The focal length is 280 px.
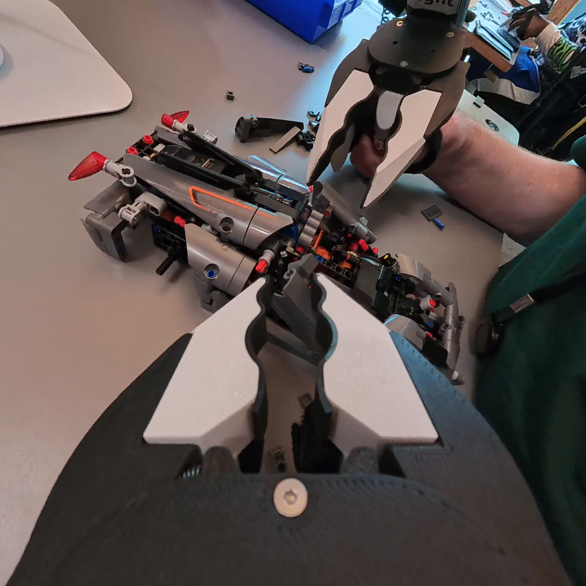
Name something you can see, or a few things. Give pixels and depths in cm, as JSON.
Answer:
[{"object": "grey table", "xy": [35, 298], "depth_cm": 15.9}, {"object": "loose grey panel", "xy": [296, 308], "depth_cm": 14.6}]

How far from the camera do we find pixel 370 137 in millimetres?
281

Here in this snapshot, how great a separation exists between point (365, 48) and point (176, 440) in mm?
307

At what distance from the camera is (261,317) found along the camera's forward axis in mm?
102

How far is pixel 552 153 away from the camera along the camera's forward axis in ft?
5.671

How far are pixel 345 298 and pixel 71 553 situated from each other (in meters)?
0.098

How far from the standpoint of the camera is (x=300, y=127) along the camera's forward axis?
0.321 metres

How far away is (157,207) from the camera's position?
167mm

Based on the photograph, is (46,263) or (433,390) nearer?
(433,390)

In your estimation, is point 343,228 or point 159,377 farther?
point 343,228

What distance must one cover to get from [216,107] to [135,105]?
0.077 metres

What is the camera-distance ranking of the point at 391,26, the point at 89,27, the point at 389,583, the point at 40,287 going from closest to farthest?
the point at 389,583
the point at 40,287
the point at 391,26
the point at 89,27

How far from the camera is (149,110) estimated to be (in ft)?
0.863

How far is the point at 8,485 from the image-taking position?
0.120 meters

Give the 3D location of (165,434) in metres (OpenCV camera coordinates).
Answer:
(-0.030, 0.033, 0.062)

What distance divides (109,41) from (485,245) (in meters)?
0.473

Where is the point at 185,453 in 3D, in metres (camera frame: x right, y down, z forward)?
(-0.023, 0.035, 0.058)

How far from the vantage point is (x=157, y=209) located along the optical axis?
0.565 feet
